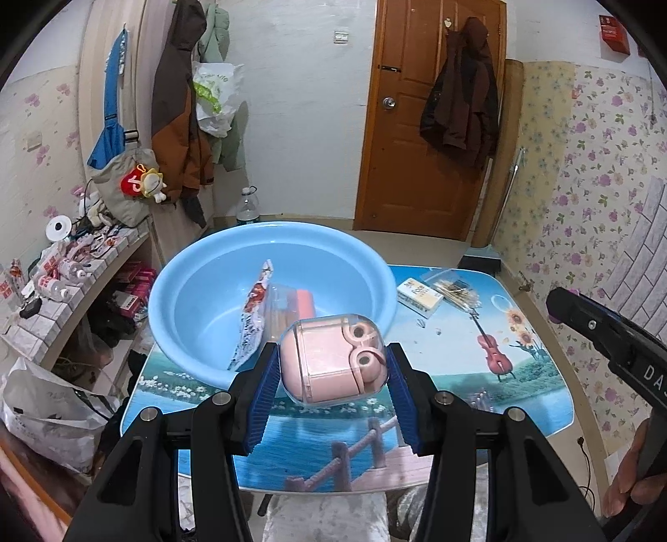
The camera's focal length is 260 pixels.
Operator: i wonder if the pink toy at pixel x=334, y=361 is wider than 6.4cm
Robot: No.
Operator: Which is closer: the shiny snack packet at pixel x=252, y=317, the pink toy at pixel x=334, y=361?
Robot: The pink toy.
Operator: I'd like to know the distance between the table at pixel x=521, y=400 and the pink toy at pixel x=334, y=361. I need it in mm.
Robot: 304mm.
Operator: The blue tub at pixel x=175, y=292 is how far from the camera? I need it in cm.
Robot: 24.7cm.
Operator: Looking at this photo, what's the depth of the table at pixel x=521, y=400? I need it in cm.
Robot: 23.8cm.
